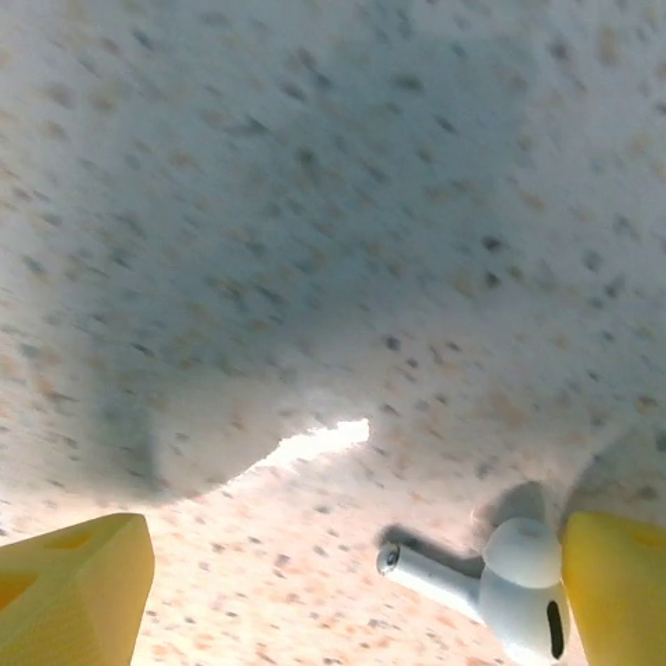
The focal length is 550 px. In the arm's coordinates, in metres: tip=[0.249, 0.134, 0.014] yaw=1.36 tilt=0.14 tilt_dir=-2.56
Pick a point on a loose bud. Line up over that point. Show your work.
Loose bud: at (521, 590)
Going straight down, the gripper lands at: (358, 516)
Error right in the image ≈ 0.028 m
Error up in the image ≈ -0.008 m
Image right, in the arm's axes = (cos(yaw), sin(yaw)) = (cos(1.36), sin(1.36)) = (0.209, 0.978)
Image up, in the arm's axes = (-sin(yaw), cos(yaw)) = (-0.978, 0.209)
Move = error right × image right + error up × image up = 0.028 × (0.209, 0.978) + (-0.008) × (-0.978, 0.209) = (0.014, 0.026) m
Goal = tip + move = (0.249, 0.134) + (0.014, 0.026) = (0.263, 0.160) m
Length of the move = √(0.014² + 0.026²) = 0.030 m
Lined up before moving (within 0.02 m)? 0.030 ≥ 0.02, so no
